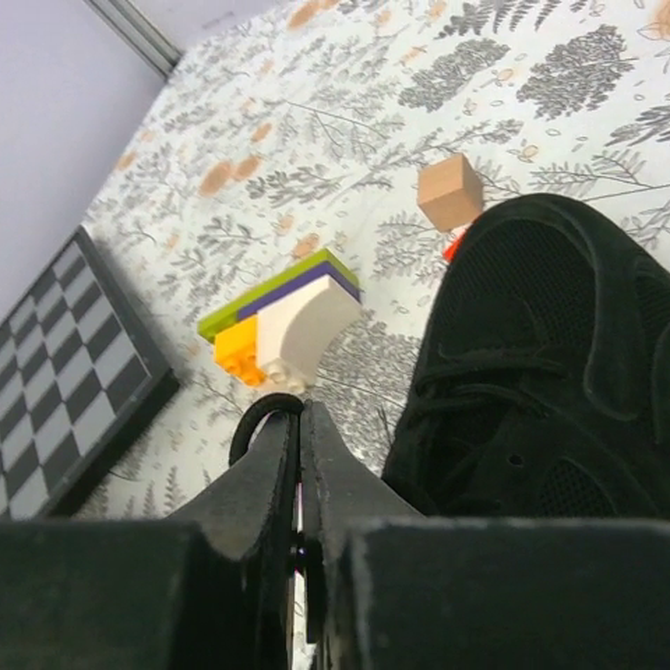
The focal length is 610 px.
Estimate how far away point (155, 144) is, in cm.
66.4
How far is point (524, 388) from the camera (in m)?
0.172
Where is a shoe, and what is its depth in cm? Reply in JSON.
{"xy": [599, 363], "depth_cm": 16.3}
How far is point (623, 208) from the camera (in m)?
0.260
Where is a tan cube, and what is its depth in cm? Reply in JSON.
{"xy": [448, 193], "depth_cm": 29.8}
